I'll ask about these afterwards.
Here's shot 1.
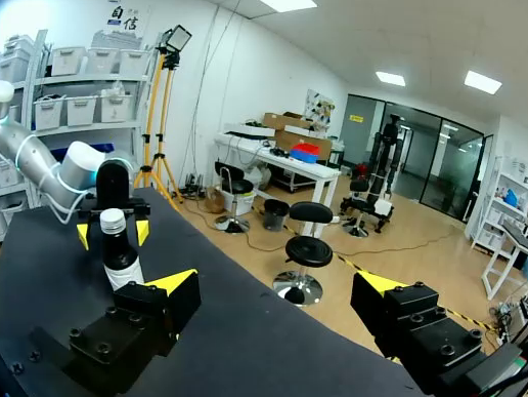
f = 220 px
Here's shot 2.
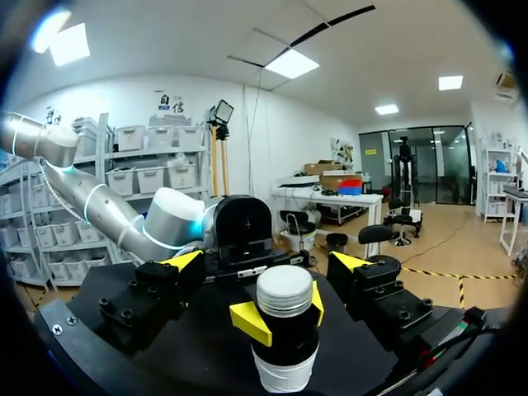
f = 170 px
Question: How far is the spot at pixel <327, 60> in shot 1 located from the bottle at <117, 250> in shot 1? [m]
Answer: 4.20 meters

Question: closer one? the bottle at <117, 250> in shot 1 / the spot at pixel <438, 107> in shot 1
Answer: the bottle at <117, 250> in shot 1

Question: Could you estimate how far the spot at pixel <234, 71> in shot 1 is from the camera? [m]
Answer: 2.39 meters

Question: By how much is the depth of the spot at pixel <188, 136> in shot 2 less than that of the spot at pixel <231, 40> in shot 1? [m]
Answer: 0.63 meters

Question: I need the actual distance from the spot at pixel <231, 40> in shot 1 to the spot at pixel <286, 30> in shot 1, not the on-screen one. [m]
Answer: 0.86 meters

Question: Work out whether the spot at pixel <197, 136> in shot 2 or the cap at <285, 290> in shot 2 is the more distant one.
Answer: the spot at pixel <197, 136> in shot 2

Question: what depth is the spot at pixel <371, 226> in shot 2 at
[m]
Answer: 1.13 meters

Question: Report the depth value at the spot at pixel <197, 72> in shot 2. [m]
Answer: 1.73 meters

